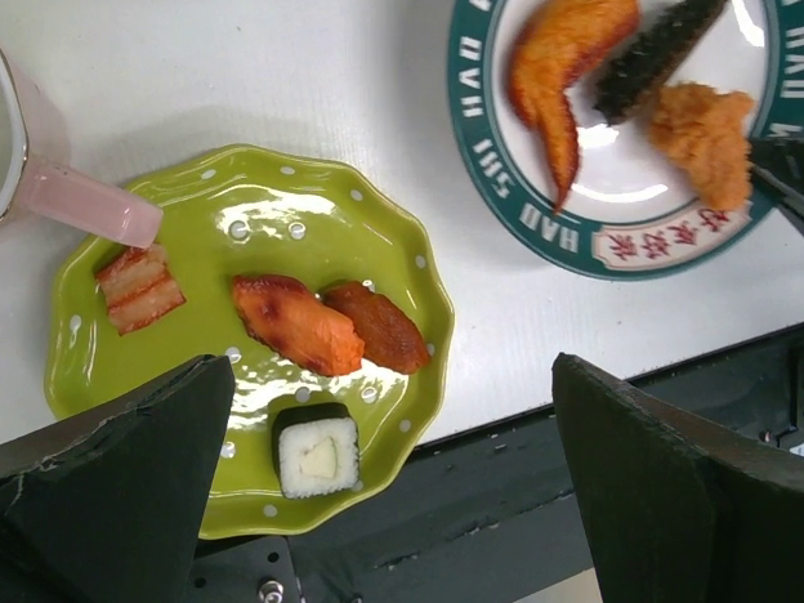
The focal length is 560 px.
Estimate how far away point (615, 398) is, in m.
0.108
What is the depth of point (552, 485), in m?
0.380
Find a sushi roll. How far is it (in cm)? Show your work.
Location: (313, 429)
Endpoints: (309, 406), (323, 494)
Size in the image = sqrt((323 - 309)^2 + (494 - 406)^2) = 89 px
True size ≈ 4.5 cm
Distance from the camera = focal length * true size / size in the image = 560 * 4.5 / 89 = 28.3 cm
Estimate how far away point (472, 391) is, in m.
0.344
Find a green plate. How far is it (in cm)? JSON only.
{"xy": [276, 213], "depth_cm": 27.7}
